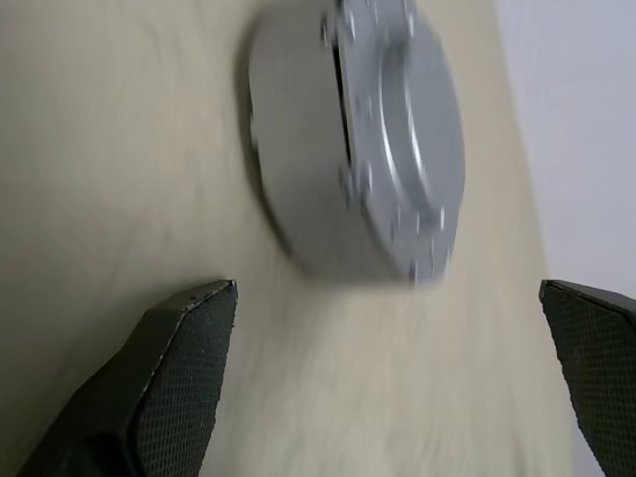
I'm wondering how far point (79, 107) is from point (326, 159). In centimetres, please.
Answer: 4.7 centimetres
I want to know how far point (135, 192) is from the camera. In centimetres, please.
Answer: 9.0 centimetres
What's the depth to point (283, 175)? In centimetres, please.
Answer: 10.8 centimetres
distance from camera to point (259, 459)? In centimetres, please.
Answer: 10.9 centimetres
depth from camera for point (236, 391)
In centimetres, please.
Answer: 9.8 centimetres
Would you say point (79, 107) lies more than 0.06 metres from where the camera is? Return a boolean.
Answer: true
